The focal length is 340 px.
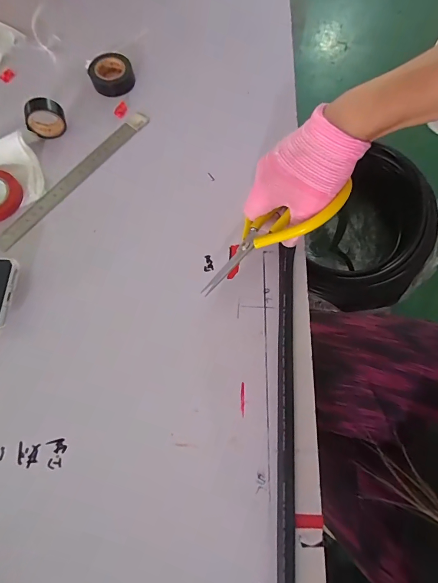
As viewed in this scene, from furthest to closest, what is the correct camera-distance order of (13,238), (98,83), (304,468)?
(98,83) > (13,238) > (304,468)

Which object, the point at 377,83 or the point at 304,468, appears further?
the point at 304,468

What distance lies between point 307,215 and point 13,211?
0.314m

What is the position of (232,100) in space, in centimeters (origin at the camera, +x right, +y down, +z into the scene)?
(1.9, -26.6, 46.7)

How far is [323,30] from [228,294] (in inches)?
62.71

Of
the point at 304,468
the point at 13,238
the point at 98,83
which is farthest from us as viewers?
the point at 98,83

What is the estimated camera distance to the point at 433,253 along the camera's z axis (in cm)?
96.8

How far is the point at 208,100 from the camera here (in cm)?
47.6

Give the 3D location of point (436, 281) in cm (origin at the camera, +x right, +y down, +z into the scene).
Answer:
(64.0, -3.1, 98.3)

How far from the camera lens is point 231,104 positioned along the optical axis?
18.55 inches

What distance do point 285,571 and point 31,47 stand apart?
0.627 m

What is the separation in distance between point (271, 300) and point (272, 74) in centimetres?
29.7

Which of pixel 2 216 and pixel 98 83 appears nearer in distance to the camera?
pixel 2 216

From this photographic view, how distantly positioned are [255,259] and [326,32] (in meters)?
1.545

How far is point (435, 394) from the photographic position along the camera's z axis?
14.87 inches

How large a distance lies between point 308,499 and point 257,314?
164 mm

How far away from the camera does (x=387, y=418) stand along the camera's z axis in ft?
1.261

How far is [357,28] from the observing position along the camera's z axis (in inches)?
54.51

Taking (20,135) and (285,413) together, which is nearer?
(285,413)

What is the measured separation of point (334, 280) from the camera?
888 millimetres

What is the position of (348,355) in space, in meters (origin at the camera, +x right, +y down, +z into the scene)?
(0.152, 0.074, 0.393)

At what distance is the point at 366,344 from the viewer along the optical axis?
400 millimetres

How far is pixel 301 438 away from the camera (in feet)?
0.978
